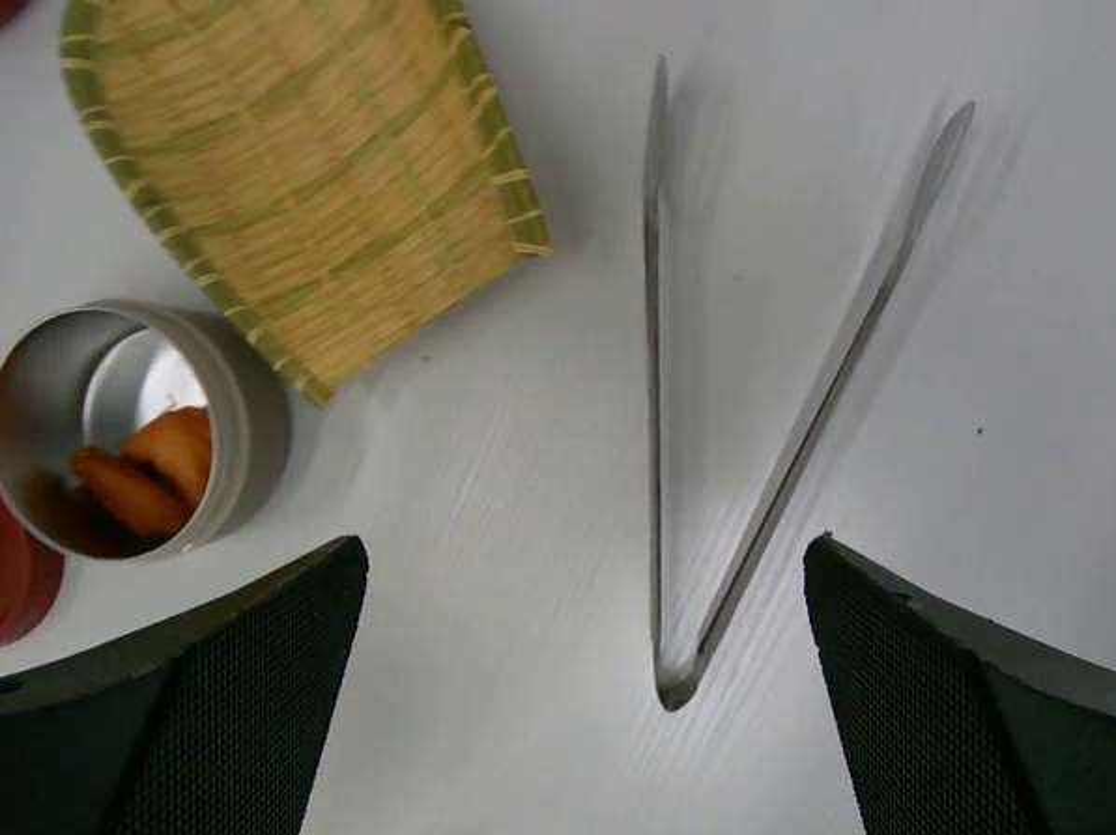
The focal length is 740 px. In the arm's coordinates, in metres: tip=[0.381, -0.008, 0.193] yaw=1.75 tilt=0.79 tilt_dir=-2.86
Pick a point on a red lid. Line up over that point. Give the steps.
Red lid: pixel (30, 568)
Where the gripper would land: (627, 463)
Error right in the picture ~ -0.295 m
Error up in the picture ~ -0.057 m
Picture right, in the arm's axes = (cos(yaw), sin(yaw)) = (cos(1.75), sin(1.75)) = (-0.178, 0.984)
Picture up, in the arm's axes = (-sin(yaw), cos(yaw)) = (-0.984, -0.178)
Move = error right * picture right + error up * picture up = -0.295 * (-0.178, 0.984) + (-0.057) * (-0.984, -0.178) = (0.109, -0.280) m
Goal = tip + move = (0.381, -0.008) + (0.109, -0.280) = (0.490, -0.288) m
Distance to move = sqrt(0.109**2 + (-0.280)**2) = 0.300 m
Lined up before moving (within 0.02 m)? 0.300 >= 0.02, so no
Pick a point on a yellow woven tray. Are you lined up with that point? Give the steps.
Yellow woven tray: pixel (318, 150)
Where the gripper would land: (627, 463)
Error right in the picture ~ -0.141 m
Error up in the picture ~ 0.140 m
Picture right, in the arm's axes = (cos(yaw), sin(yaw)) = (cos(1.75), sin(1.75)) = (-0.178, 0.984)
Picture up, in the arm's axes = (-sin(yaw), cos(yaw)) = (-0.984, -0.178)
Move = error right * picture right + error up * picture up = -0.141 * (-0.178, 0.984) + 0.140 * (-0.984, -0.178) = (-0.113, -0.164) m
Goal = tip + move = (0.381, -0.008) + (-0.113, -0.164) = (0.268, -0.172) m
Distance to move = sqrt((-0.113)**2 + (-0.164)**2) = 0.199 m
Lined up (within 0.02 m)? 0.199 >= 0.02, so no
